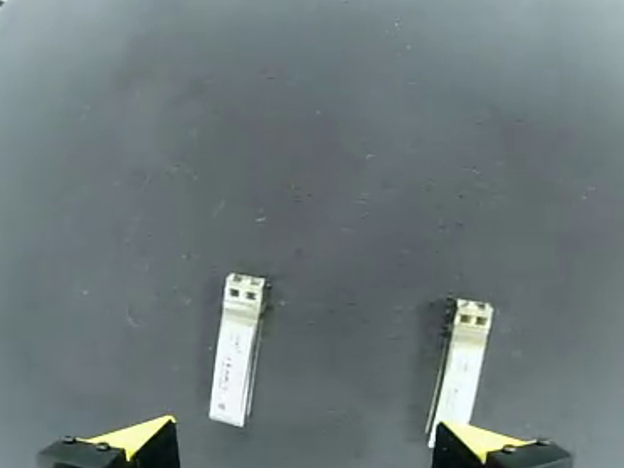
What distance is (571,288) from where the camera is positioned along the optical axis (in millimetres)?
115

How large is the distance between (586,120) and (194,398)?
219 mm

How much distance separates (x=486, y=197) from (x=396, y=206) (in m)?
0.04

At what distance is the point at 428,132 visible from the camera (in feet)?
0.44

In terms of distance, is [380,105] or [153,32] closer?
[380,105]

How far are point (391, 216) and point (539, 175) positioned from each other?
6.9cm

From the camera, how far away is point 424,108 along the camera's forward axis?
0.14 m

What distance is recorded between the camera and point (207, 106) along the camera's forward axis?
0.482 ft

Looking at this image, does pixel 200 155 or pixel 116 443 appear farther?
pixel 200 155

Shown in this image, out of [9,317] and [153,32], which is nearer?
[9,317]

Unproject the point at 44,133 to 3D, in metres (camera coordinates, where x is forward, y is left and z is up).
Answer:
(0.159, 0.154, 0.067)

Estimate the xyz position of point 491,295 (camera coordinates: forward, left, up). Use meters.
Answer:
(0.119, -0.068, -0.021)

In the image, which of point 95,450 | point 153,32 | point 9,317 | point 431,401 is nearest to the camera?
point 95,450

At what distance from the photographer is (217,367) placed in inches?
4.65

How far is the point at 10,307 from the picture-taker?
13.7 cm

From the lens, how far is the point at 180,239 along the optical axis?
135 millimetres

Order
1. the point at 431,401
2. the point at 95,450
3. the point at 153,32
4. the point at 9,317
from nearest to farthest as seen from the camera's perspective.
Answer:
the point at 95,450
the point at 431,401
the point at 9,317
the point at 153,32

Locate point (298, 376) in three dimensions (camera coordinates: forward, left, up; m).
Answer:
(0.119, 0.005, -0.051)

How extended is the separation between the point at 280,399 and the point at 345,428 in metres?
0.03

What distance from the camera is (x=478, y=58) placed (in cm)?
14.2

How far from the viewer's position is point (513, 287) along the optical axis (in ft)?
0.39

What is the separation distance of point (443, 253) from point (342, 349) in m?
0.05

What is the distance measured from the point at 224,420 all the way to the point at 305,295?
0.183ft
